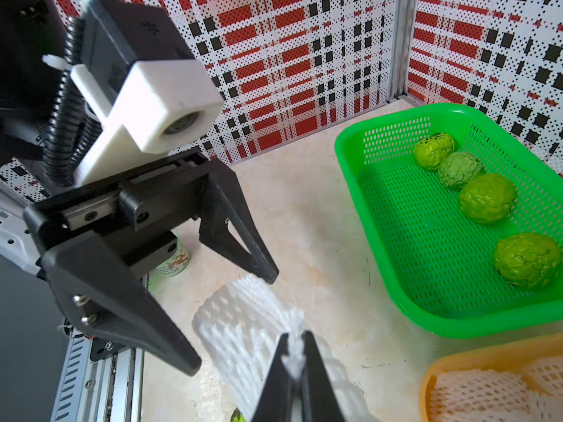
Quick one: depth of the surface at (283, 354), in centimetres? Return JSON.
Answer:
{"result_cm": 8.3}
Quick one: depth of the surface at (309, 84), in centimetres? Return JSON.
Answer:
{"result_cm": 66.4}
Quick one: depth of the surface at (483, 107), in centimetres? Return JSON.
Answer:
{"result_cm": 53.5}
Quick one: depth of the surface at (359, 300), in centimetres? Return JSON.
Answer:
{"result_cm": 38.6}
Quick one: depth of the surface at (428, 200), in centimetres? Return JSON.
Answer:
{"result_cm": 46.1}
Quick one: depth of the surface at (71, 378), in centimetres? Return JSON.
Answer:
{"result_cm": 40.8}
